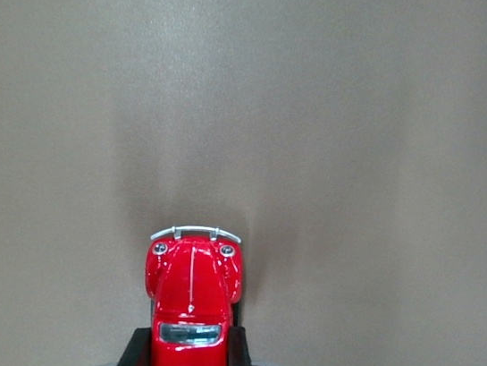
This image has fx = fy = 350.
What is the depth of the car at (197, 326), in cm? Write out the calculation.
Real size ≈ 3.2 cm
Opposite edges: (152, 326), (230, 326)
Size in pixels = 230 − 152 = 78 px
Distance = focal length × real size ÷ size in pixels = 350 × 3.2 ÷ 78 = 14.4 cm
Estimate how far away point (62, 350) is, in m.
0.185
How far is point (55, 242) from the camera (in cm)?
17.6
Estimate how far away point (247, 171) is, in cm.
16.7
